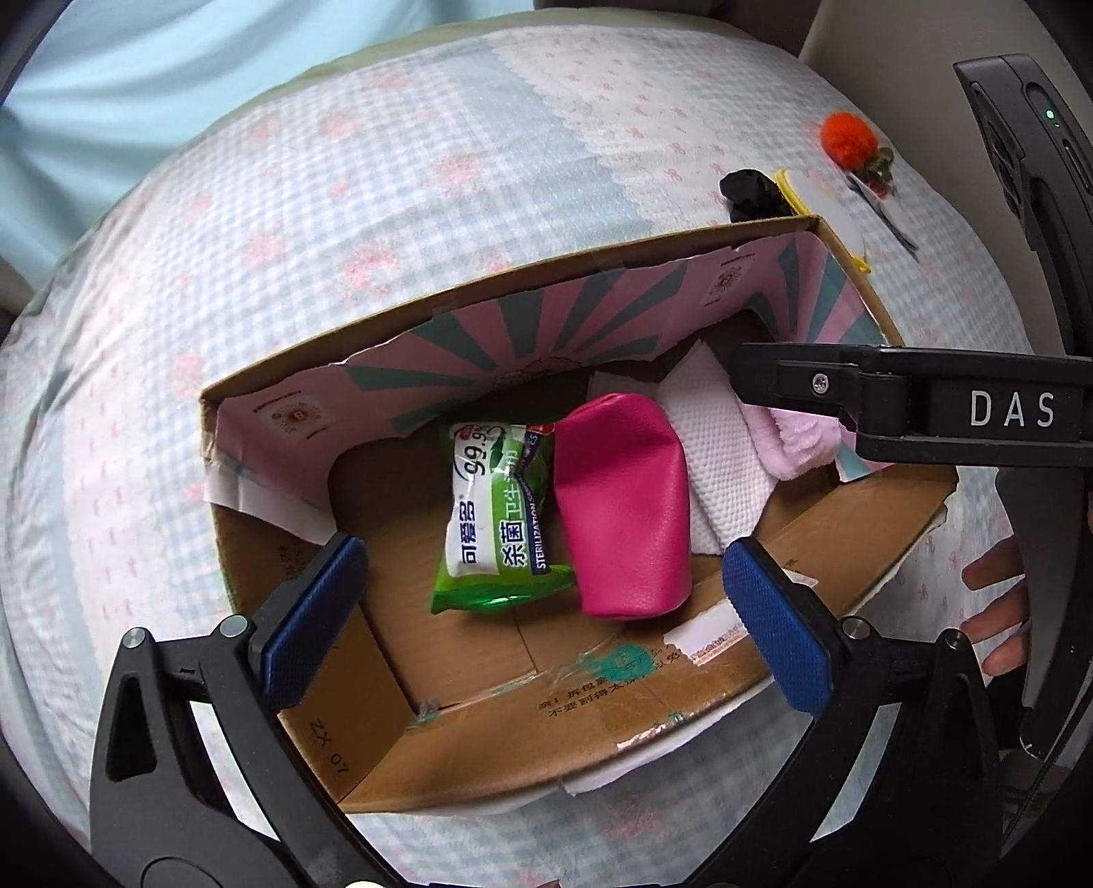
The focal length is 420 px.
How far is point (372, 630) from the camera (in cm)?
19.4
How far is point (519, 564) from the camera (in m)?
0.17
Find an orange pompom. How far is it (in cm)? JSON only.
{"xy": [848, 140], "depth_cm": 29.9}
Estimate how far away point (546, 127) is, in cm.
31.4
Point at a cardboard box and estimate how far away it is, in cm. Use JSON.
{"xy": [533, 695], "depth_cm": 16.0}
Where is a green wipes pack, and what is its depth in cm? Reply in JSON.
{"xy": [495, 565], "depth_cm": 17.1}
